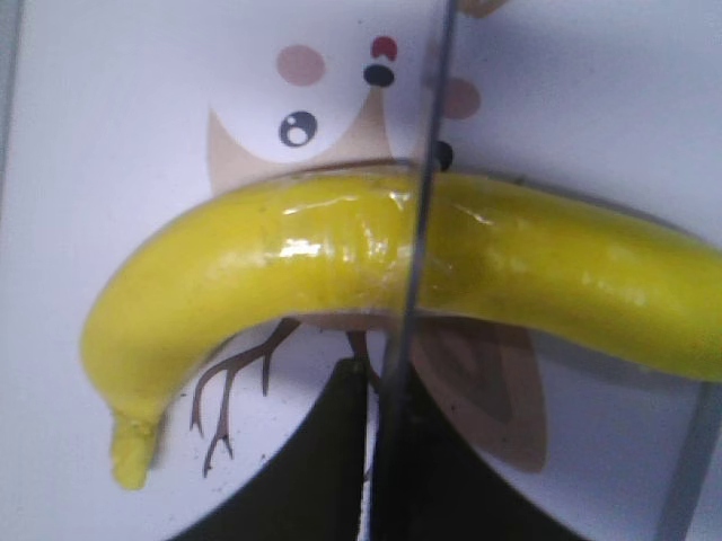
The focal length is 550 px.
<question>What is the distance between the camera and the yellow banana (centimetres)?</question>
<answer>12.6 cm</answer>
